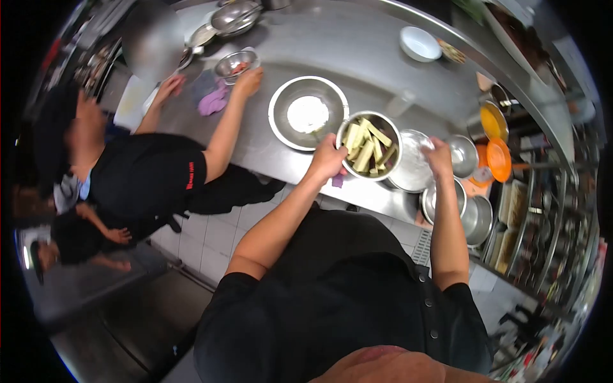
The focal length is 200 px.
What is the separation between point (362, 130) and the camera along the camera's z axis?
457 millimetres

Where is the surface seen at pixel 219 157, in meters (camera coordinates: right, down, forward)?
(-0.254, -0.097, 0.475)

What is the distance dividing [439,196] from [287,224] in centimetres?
36.9

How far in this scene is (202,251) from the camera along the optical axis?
1691 millimetres

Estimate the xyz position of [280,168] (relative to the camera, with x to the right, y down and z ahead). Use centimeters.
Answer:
(-11.9, -8.8, 68.4)

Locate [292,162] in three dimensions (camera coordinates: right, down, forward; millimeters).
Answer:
(-76, -110, 682)

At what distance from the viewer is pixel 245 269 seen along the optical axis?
33.1 centimetres

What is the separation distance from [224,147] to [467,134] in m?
0.93

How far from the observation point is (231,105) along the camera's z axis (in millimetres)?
510

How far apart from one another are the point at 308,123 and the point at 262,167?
0.23 metres

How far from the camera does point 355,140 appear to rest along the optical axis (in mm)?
466

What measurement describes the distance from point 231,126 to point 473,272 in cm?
272.2

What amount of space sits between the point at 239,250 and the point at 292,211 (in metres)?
0.15

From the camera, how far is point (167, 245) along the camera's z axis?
1.70 m

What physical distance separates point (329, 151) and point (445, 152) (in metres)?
0.30

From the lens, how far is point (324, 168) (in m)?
0.40

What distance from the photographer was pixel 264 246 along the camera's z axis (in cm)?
36.8

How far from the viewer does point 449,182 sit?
0.39m
